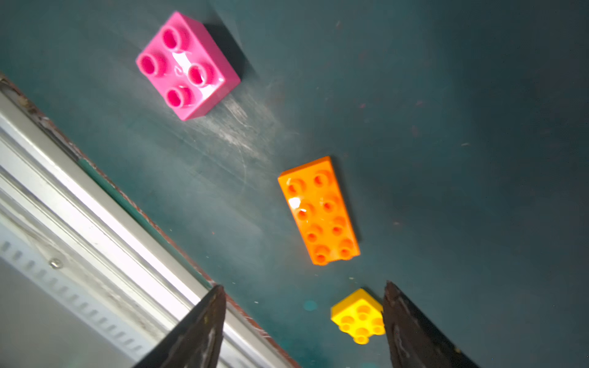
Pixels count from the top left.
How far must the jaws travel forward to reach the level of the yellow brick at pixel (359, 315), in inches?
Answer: 1.4 in.
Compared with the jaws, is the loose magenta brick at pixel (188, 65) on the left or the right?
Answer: Left, judging by the image.
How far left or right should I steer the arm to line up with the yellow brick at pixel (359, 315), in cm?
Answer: I'd say 4.3 cm to the right.
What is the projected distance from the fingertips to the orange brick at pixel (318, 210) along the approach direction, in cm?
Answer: It's 4.2 cm.
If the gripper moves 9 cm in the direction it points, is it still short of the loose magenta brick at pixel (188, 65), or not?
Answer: Nope
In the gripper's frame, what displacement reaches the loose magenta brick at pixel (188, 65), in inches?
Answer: Move 2.1 in to the left, 3.6 in up and 1.7 in forward.
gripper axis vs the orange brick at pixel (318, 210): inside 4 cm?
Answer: Yep
